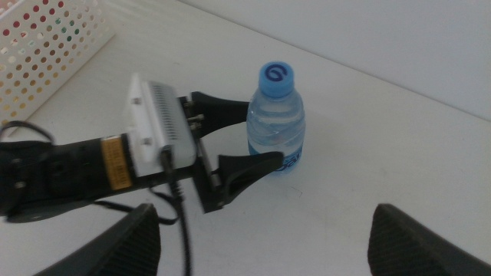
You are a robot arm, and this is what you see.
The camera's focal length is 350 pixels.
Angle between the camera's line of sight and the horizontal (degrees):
61
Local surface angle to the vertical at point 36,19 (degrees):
9
